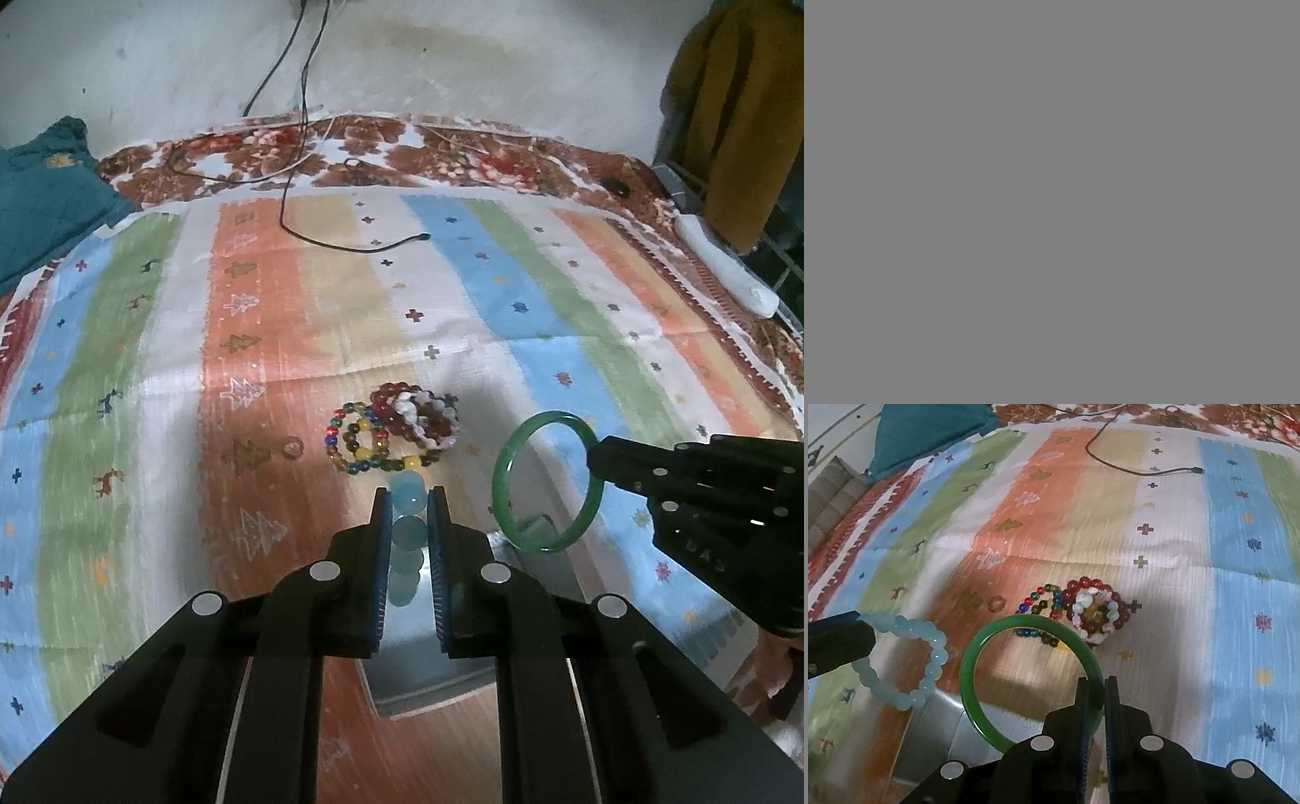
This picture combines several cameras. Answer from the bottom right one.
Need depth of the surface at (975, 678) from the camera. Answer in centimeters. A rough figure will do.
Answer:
Approx. 28 centimeters.
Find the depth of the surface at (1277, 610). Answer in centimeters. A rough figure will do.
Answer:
Approx. 24 centimeters.
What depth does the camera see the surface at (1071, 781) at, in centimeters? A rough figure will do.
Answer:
Approx. 6 centimeters.
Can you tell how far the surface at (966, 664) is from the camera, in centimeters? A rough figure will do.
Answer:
Approx. 13 centimeters.
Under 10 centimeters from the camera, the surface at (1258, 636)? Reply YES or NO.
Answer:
NO.
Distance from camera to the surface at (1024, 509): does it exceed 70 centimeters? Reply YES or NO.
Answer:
NO.
